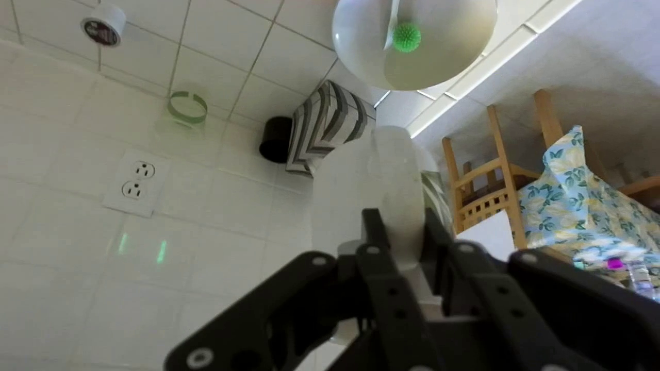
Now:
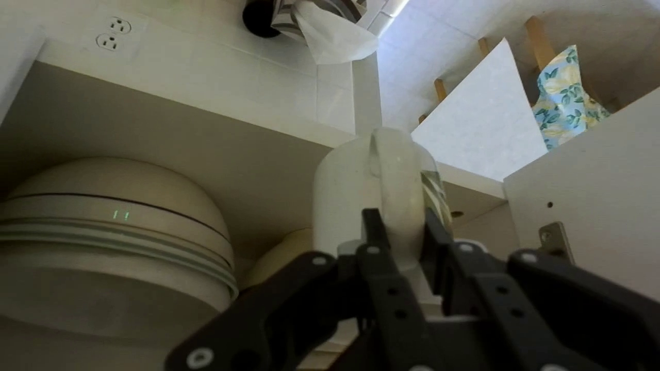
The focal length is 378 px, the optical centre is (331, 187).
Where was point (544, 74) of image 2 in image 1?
[550, 153]
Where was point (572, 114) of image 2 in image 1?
[575, 197]
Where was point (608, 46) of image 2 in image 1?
[615, 119]
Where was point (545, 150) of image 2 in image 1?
hidden
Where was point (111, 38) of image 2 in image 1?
[136, 185]
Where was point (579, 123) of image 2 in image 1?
[582, 207]
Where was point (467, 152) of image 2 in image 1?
hidden
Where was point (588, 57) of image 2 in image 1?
[595, 127]
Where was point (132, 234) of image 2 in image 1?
out of view
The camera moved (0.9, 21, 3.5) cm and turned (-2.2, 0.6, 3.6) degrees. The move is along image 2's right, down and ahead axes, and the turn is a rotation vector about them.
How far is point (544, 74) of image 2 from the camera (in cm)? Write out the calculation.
Same point in image 1: (550, 153)
Lens distortion: small
Corrected for the turn = (550, 153) rotated by (2.2, -0.6, -3.6) degrees = (543, 125)
Shift in y = 125 - 74 = 51 px
Pixels from centre = 125 - 187 = -62 px
Depth = (focal length · move down - pixels from centre · move ahead) / shift = (378 · 21 - (-62) · 3.5) / 51 = (7938 - (-217)) / 51 = 8155 / 51 = 159.9 cm
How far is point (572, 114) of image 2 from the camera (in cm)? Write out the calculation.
Same point in image 1: (575, 197)
Lens distortion: small
Corrected for the turn = (575, 197) rotated by (2.2, -0.6, -3.6) degrees = (569, 167)
Shift in y = 167 - 114 = 53 px
Pixels from centre = 167 - 187 = -20 px
Depth = (focal length · move down - pixels from centre · move ahead) / shift = (378 · 21 - (-20) · 3.5) / 53 = (7938 - (-70)) / 53 = 8008 / 53 = 151.1 cm
